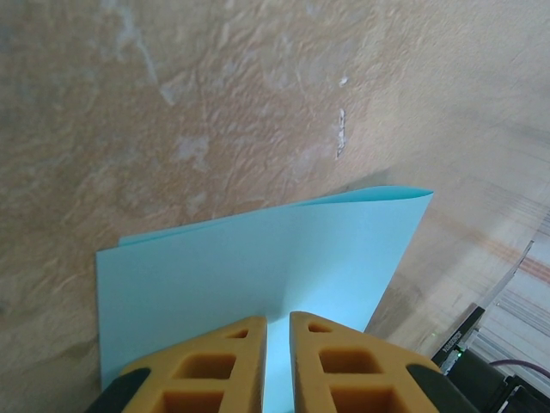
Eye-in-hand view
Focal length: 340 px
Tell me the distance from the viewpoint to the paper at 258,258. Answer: I'd estimate 0.076 meters.
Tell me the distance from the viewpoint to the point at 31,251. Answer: I'd estimate 0.044 meters.
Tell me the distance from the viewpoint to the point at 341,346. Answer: I'd estimate 0.071 meters.
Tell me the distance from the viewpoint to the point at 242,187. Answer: I'd estimate 0.064 meters.
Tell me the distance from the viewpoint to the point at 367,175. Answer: I'd estimate 0.093 meters.
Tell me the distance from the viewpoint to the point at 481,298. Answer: I'd estimate 0.465 meters.
